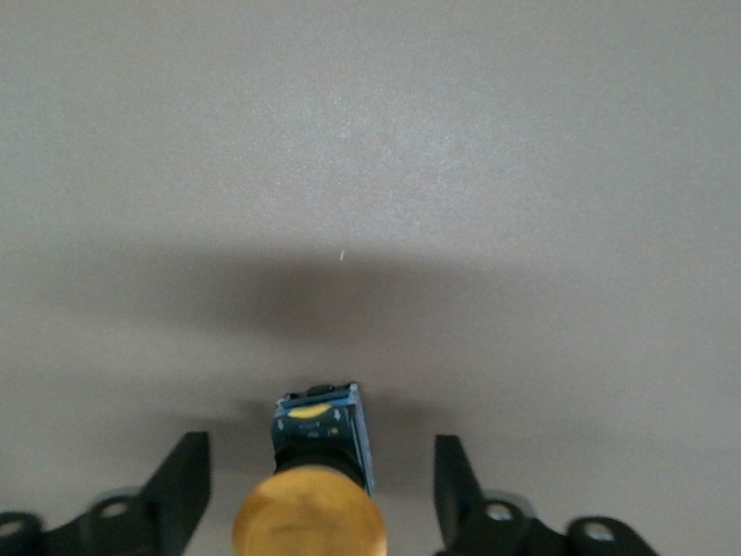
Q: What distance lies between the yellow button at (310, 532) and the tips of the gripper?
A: ~43 millimeters.
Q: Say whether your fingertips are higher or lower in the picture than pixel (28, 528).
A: Higher.
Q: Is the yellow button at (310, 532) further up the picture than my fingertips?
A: No.
